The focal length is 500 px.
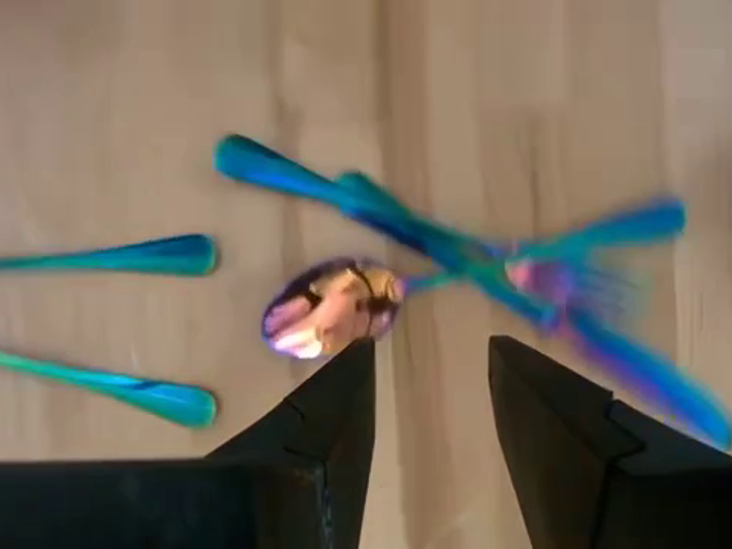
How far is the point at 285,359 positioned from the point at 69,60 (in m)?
0.170

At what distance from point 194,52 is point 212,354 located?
142 millimetres

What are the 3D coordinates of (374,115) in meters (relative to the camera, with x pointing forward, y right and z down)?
(0.237, 0.004, -0.076)

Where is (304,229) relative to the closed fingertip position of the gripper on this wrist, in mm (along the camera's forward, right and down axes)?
(127, -44, -41)

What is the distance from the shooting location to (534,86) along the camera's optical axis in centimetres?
24.1

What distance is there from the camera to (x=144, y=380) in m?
0.230

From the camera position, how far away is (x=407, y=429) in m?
0.236

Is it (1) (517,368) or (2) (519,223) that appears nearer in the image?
(1) (517,368)

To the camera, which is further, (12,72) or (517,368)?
(12,72)

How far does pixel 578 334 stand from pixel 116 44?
259 millimetres

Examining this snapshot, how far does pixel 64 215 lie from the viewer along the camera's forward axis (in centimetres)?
23.1

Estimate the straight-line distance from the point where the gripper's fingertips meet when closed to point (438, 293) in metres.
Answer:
0.130

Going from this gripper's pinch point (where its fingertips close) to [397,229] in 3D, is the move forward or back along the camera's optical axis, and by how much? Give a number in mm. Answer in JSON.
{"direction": "forward", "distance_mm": 126}

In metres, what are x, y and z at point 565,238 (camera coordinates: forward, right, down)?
(0.240, 0.098, -0.018)

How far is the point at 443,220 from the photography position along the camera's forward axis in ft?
0.781

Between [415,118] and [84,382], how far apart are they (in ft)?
0.647

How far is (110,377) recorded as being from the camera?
22.9cm

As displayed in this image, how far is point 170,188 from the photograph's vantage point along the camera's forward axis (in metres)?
0.233

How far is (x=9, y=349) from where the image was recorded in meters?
0.229

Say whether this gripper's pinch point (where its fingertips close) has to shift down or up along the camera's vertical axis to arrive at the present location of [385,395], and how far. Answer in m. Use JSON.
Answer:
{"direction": "down", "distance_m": 0.038}

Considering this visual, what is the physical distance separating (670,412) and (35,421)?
0.303m

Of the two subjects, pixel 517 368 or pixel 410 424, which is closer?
pixel 517 368

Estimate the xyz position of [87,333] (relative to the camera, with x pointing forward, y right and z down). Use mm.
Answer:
(230, -127, 27)

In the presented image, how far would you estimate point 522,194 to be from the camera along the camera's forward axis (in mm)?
240

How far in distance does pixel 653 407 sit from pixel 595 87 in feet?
0.537
